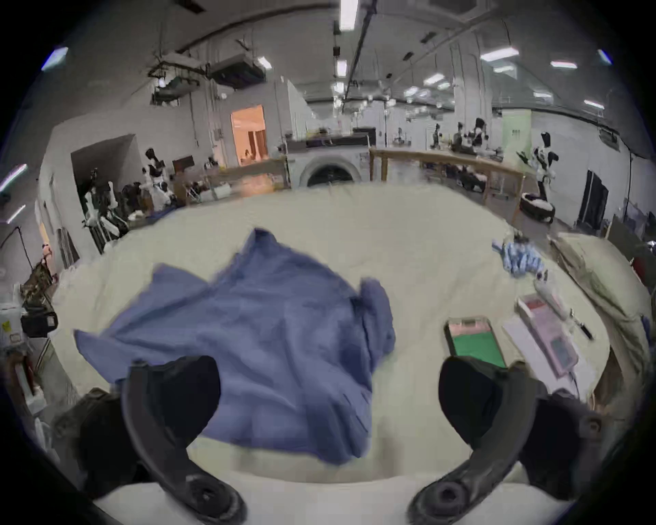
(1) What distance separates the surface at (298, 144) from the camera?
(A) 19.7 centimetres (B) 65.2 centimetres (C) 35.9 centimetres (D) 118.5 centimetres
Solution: (D) 118.5 centimetres
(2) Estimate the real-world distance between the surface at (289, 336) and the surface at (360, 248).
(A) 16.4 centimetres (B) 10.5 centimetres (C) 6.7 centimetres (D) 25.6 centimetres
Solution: (D) 25.6 centimetres
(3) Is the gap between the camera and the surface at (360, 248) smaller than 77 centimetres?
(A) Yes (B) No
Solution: (A) Yes
